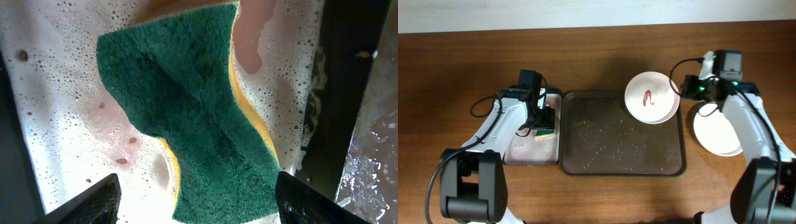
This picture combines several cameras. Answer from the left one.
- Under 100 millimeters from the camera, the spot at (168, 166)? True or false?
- false
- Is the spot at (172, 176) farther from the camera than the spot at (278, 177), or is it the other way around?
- The spot at (172, 176) is the farther one.
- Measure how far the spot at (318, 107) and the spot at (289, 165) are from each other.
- Best guess: 43 millimeters.
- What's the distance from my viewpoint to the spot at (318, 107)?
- Approximately 109 millimeters.
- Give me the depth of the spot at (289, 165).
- The camera is 129 millimeters from the spot at (289, 165).
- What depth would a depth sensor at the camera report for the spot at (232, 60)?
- Approximately 110 millimeters.
